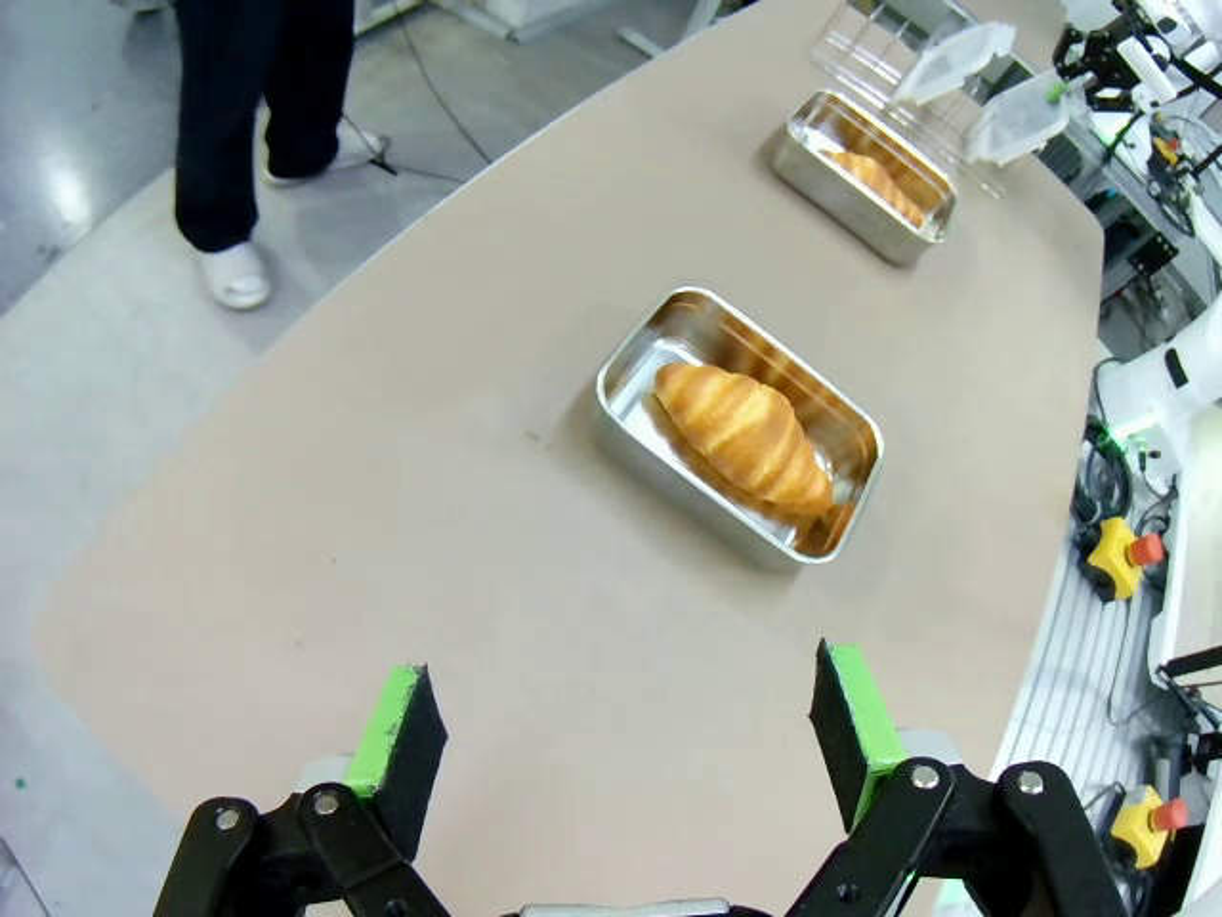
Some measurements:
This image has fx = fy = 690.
If a printed copy of the photo were rotated by 180 degrees once, where would the translucent lid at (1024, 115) be, left or right? -> left
In a selfie-style mirrored version of this photo, is the translucent lid on the right side? -> no
